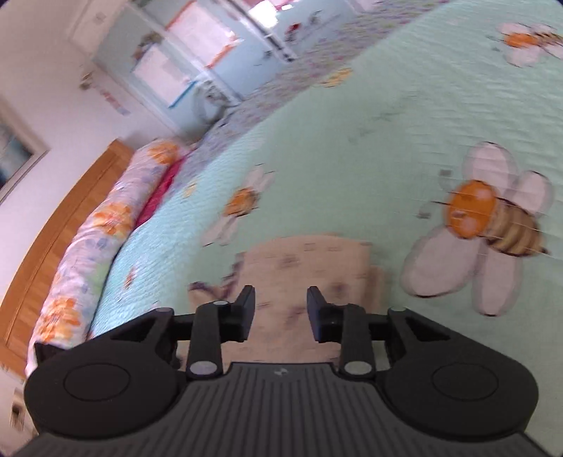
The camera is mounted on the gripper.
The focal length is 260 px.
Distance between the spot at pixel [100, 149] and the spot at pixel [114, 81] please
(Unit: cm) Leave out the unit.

94

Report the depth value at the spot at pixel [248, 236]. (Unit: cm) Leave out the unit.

36

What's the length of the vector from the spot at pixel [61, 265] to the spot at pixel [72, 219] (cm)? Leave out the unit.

52

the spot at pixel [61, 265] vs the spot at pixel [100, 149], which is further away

spot at pixel [100, 149]

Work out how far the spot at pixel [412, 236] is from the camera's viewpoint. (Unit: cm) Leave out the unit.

18

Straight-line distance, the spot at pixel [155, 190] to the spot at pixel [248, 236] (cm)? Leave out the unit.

120

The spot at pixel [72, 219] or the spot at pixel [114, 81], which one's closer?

spot at pixel [72, 219]

